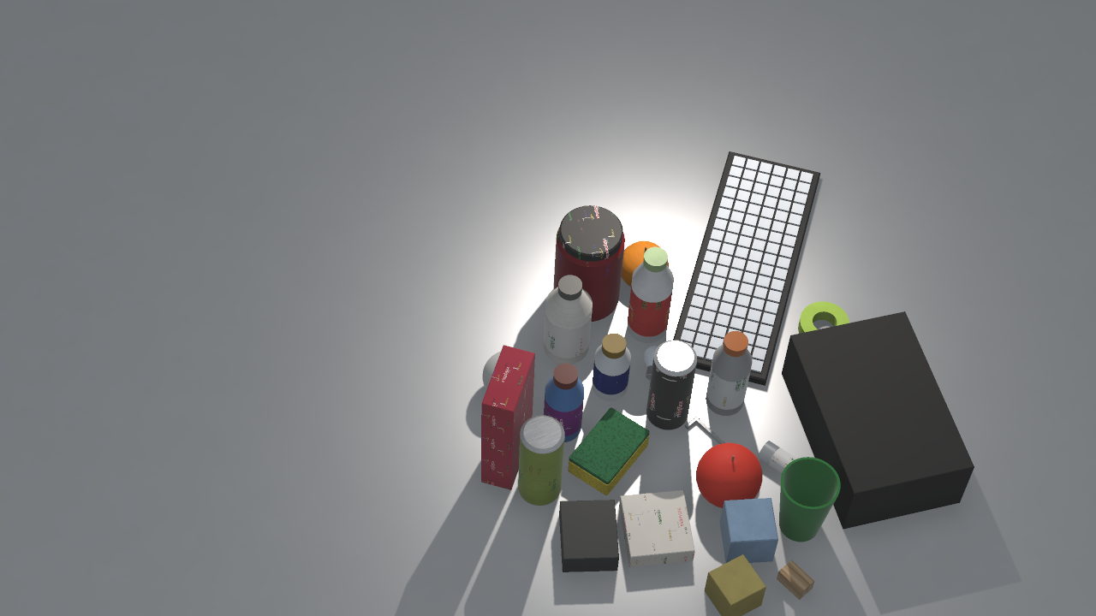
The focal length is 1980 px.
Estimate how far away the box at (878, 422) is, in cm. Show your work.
Real size: about 25.2 cm
Edge pixels: (840, 325), (914, 513)
Apparent size = sqrt((914 - 840)^2 + (513 - 325)^2) = 202 px
Depth = focal length * real size / apparent size = 1980 * 25.2 / 202 = 247.0 cm
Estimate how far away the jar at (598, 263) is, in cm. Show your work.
Real size: about 8.6 cm
Edge pixels: (555, 259), (622, 266)
Apparent size = sqrt((622 - 555)^2 + (266 - 259)^2) = 67 px
Depth = focal length * real size / apparent size = 1980 * 8.6 / 67 = 254.1 cm
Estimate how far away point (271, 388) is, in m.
2.53
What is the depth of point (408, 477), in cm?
245.9
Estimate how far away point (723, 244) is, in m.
2.66
